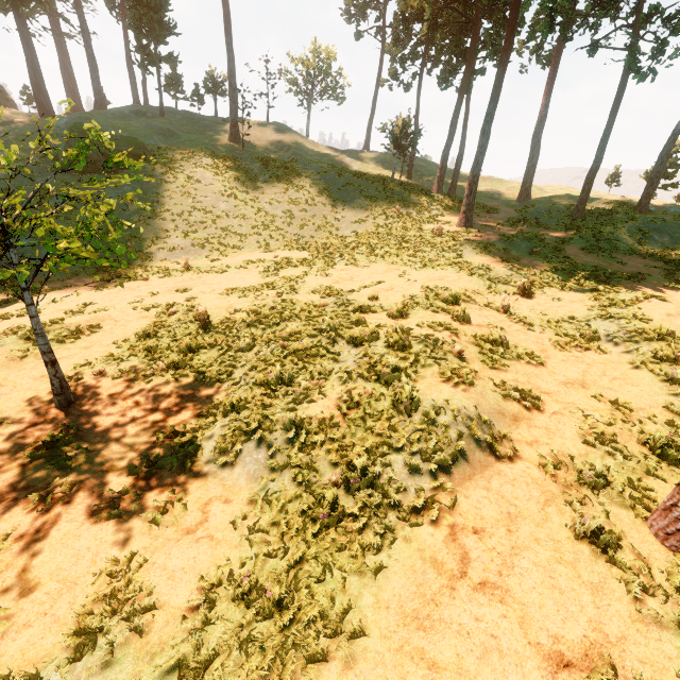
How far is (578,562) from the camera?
4.87m

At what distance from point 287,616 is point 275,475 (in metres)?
2.54

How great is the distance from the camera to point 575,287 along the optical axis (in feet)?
50.8

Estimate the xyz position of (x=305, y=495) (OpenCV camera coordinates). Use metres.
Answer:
(-0.62, 2.80, 6.11)

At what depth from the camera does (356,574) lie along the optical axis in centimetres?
486

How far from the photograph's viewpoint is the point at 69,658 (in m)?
4.11

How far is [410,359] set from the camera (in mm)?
8859

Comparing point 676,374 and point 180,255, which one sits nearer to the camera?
point 676,374

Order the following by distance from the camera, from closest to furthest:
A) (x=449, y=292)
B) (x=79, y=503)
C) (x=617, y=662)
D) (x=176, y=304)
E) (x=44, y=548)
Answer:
(x=617, y=662) → (x=44, y=548) → (x=79, y=503) → (x=449, y=292) → (x=176, y=304)

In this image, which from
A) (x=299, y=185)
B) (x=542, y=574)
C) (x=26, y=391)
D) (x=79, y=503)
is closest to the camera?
(x=542, y=574)

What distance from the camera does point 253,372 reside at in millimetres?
9969

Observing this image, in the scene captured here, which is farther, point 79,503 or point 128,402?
point 128,402

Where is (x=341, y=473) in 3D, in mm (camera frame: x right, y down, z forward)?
(30, 2522, 6430)

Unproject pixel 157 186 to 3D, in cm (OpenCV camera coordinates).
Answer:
(-1403, -1183, 2619)

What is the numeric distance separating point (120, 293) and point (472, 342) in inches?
635

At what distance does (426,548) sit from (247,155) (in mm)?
36555

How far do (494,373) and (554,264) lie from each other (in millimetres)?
12158

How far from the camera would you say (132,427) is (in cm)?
845

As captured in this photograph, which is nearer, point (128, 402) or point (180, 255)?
point (128, 402)

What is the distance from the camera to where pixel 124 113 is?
1457 inches

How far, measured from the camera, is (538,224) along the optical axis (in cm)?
2609

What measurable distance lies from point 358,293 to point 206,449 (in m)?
8.47

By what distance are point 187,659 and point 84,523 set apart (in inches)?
133
